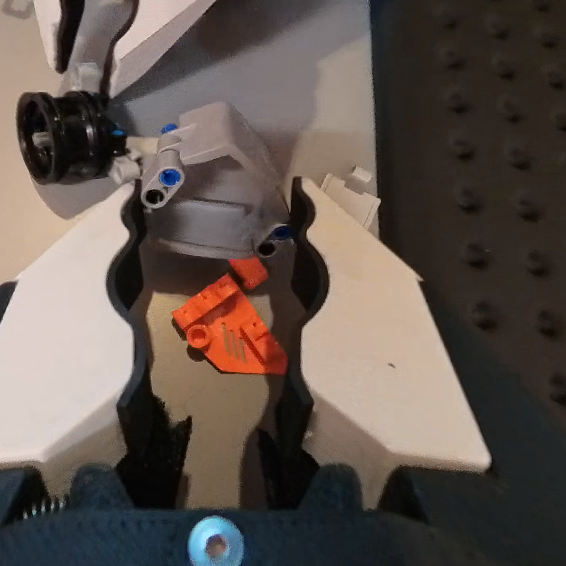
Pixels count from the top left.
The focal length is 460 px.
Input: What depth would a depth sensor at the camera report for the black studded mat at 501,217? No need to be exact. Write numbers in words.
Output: eighteen centimetres
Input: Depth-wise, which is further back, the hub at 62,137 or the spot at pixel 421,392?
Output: the hub at 62,137
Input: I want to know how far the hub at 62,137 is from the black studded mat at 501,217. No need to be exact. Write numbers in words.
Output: sixteen centimetres
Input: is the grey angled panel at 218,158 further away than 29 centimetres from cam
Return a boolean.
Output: false
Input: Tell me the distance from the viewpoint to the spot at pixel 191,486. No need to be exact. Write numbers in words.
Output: fifteen centimetres
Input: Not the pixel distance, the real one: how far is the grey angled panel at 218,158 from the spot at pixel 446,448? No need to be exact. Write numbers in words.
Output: nine centimetres
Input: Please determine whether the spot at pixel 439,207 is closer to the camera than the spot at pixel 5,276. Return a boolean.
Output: false
